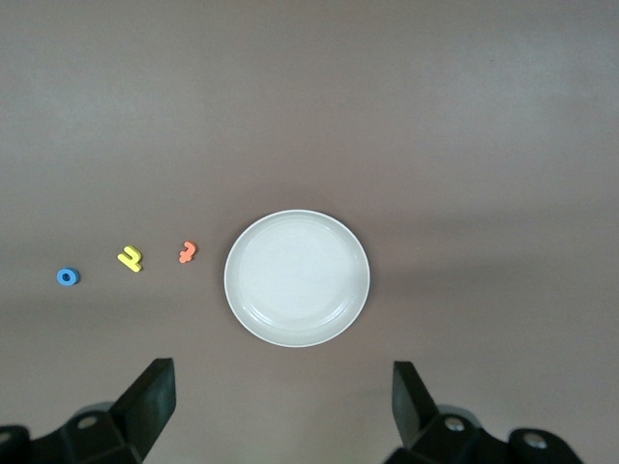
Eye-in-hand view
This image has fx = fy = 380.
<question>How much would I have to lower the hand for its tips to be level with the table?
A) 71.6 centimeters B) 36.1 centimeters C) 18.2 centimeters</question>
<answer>B) 36.1 centimeters</answer>
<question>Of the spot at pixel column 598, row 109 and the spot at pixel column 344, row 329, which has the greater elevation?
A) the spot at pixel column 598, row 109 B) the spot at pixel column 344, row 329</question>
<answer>B) the spot at pixel column 344, row 329</answer>
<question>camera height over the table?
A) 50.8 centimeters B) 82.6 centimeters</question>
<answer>A) 50.8 centimeters</answer>
